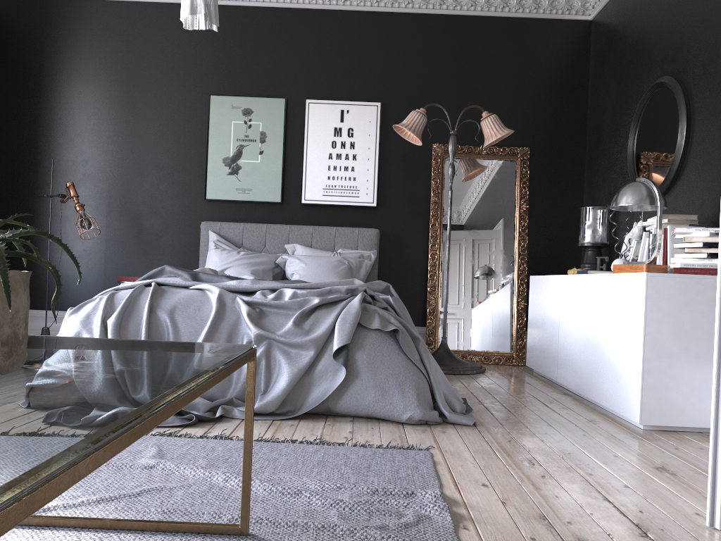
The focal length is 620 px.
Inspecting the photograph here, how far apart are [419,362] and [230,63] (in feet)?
13.8

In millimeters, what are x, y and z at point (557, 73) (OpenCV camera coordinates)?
(2006, -2133, 6363)

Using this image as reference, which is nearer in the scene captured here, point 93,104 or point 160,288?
point 160,288

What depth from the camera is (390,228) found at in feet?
20.9

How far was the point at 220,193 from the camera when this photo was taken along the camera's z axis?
249 inches

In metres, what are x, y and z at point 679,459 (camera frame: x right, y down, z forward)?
(1.49, 0.83, 2.92)

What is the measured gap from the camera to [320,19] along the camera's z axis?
6.37 meters

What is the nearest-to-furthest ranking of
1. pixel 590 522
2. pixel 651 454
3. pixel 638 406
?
1. pixel 590 522
2. pixel 651 454
3. pixel 638 406

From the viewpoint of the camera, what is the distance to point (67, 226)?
6391mm

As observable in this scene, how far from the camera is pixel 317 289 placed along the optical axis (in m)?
3.82

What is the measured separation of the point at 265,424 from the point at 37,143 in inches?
187

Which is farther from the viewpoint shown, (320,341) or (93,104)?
(93,104)

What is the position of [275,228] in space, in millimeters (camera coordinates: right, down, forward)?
(-846, -542, 6224)

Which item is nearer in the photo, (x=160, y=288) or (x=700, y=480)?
(x=700, y=480)

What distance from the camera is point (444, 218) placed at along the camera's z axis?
6.29 m

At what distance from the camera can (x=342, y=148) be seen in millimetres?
6326

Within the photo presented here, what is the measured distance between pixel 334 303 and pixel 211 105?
3.48m

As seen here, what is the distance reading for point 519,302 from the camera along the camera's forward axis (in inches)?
244

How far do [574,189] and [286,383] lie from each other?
4.20 m

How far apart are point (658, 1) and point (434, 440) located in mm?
4001

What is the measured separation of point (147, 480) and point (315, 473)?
0.62 m

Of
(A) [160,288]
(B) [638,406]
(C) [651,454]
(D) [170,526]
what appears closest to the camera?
(D) [170,526]

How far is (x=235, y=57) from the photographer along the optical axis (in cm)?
638
